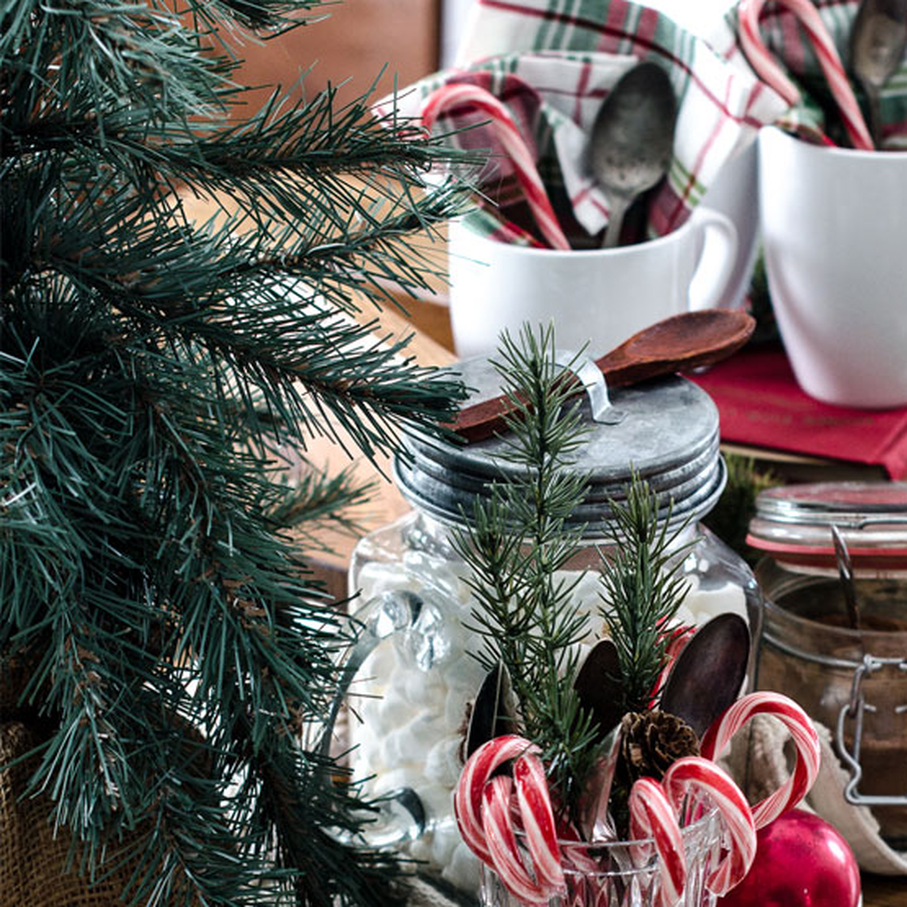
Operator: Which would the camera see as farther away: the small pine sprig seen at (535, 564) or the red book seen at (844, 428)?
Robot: The red book is further away.
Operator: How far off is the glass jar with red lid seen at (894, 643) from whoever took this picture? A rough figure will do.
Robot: Roughly 90 cm from the viewpoint.
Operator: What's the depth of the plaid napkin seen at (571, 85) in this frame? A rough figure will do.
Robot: That's 102 cm.
